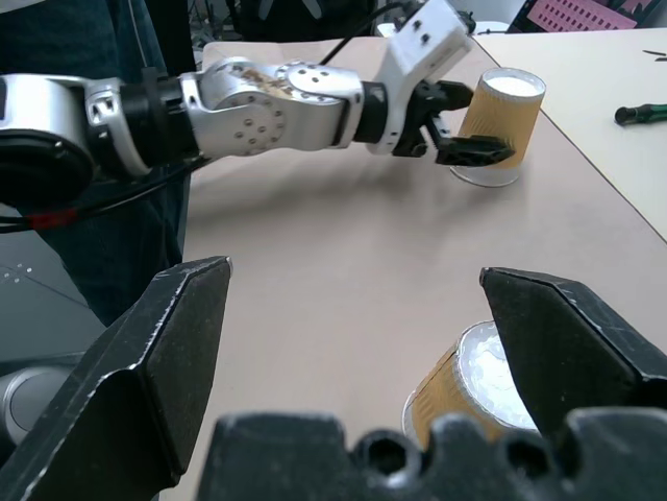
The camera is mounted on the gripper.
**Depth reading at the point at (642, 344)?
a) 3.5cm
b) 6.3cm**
b) 6.3cm

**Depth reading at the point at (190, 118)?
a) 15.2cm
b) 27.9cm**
b) 27.9cm

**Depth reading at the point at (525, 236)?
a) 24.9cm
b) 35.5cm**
b) 35.5cm

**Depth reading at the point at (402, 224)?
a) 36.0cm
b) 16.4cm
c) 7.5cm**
a) 36.0cm

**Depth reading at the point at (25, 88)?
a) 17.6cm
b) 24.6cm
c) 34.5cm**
b) 24.6cm

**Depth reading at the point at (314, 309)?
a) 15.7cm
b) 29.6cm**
b) 29.6cm

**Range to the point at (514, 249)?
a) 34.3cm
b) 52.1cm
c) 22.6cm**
a) 34.3cm

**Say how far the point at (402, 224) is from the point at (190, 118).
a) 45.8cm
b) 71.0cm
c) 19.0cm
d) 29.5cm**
c) 19.0cm

